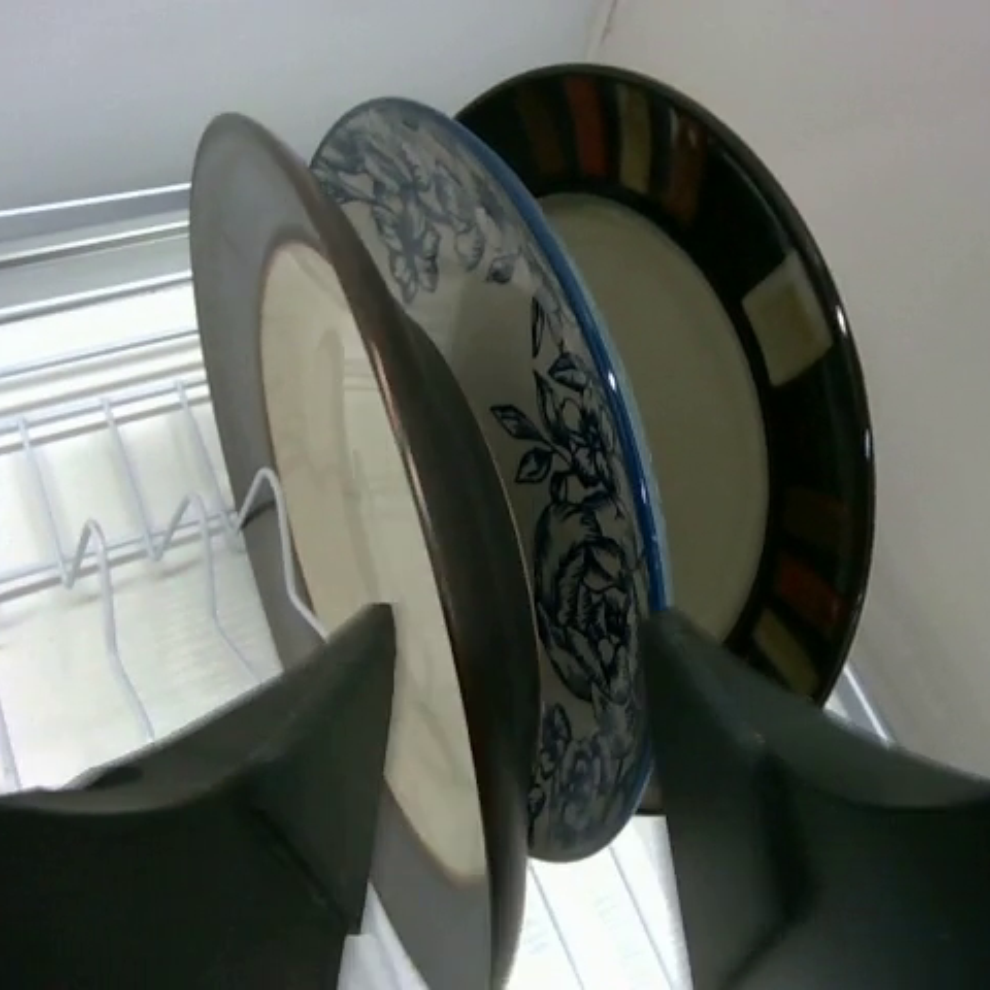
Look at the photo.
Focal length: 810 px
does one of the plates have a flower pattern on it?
yes, the middle plate has a flower pattern.
left or right of the jaws: the blue floral plate @ [559, 475]
right
How far is the dark checked-rim plate @ [683, 413] from my fingertips?
approx. 95 mm
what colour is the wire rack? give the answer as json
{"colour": "white"}
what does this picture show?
a gripper's two dark fingers reaching toward some plates standing upright in a wire rack.
